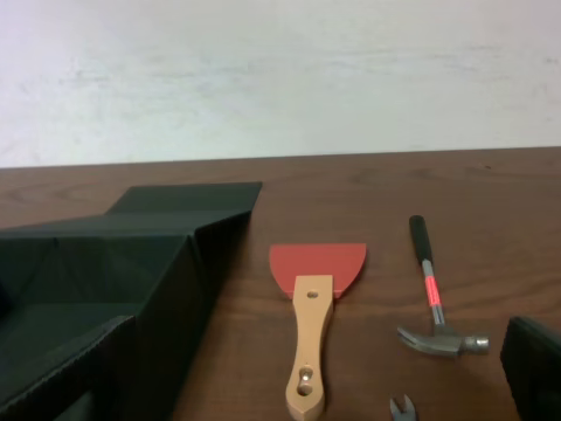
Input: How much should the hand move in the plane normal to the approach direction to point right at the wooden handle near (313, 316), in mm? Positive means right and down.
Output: [-5, 131]
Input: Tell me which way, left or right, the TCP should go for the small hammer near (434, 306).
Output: right
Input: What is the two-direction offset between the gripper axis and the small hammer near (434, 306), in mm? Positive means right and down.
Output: [94, 133]
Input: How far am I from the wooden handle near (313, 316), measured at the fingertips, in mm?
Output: 212
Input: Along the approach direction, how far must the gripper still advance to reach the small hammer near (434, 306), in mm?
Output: 181
